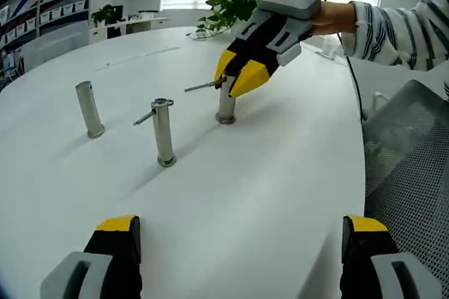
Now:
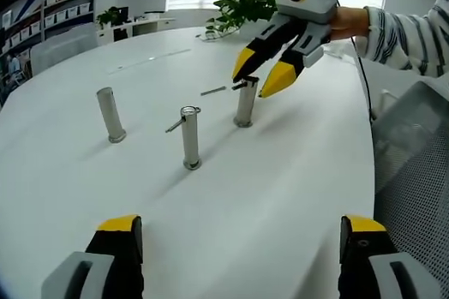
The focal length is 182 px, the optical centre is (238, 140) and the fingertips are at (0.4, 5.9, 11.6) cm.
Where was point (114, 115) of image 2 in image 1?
[93, 110]
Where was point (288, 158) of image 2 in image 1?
[271, 156]
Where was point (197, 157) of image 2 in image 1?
[171, 153]
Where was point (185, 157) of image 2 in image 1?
[159, 153]
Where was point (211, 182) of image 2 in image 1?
[185, 179]
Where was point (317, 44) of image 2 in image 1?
[294, 41]
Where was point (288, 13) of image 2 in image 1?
[268, 8]
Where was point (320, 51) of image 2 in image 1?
[298, 49]
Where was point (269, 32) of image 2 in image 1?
[250, 31]
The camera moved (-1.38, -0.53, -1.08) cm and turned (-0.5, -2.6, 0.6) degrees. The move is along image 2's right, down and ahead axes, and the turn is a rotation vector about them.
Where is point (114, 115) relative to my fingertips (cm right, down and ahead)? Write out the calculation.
In image 1: (93, 110)
Lens distortion: too large to triangulate
Depth by eye ≈ 17.2 cm
Right of the camera ≈ -14.1 cm
Down from the camera ≈ -2.8 cm
From the fingertips = (right, down, depth) − fingertips = (-14.1, -2.8, 17.2) − (0.4, 5.9, 11.6) = (-14.5, -8.7, 5.6) cm
Would the fingertips close on that exact spot? no
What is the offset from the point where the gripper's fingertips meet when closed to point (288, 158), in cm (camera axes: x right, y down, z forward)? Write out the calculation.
In image 1: (271, 156)
Lens distortion: small
Corrected for the turn = (271, 156) rotated by (0.5, 2.6, -0.6) degrees = (280, 154)
Disparity in x = 280 − 288 = -8 px, too small to triangulate
Depth by eye ≈ 20.5 cm
Right of the camera ≈ 5.8 cm
Down from the camera ≈ 2.2 cm
From the fingertips = (right, down, depth) − fingertips = (5.8, 2.2, 20.5) − (0.4, 5.9, 11.6) = (5.4, -3.7, 8.9) cm
Would the fingertips close on that exact spot? no
